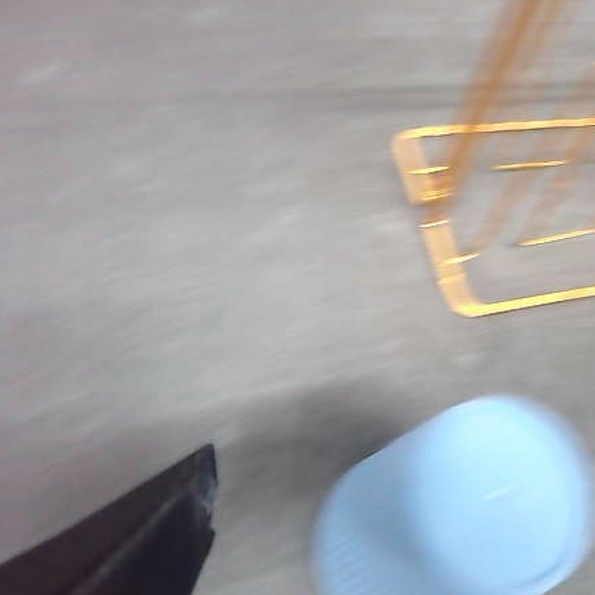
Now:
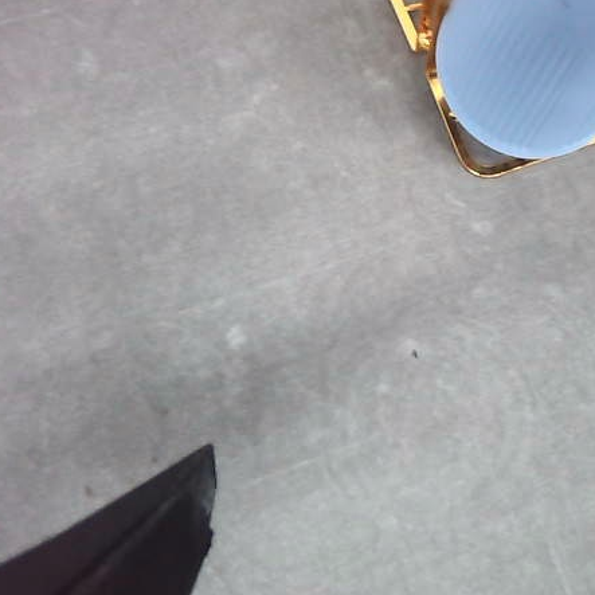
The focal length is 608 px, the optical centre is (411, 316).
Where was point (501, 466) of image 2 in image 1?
hidden
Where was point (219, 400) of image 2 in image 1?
hidden
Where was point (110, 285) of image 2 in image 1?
[109, 370]
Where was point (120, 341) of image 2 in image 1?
[109, 426]
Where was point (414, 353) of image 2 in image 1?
hidden
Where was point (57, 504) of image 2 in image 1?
out of view
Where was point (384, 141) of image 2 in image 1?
[385, 275]
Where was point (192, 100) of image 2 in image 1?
[217, 216]
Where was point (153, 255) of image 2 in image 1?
[158, 347]
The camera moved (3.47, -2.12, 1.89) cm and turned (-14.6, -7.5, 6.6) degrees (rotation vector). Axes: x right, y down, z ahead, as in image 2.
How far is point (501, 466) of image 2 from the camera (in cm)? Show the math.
Same point in image 1: hidden, so can't triangulate
Depth by eye ≈ 26.8 cm
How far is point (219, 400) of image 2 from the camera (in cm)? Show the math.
Same point in image 1: hidden, so can't triangulate
Depth by eye ≈ 26.7 cm
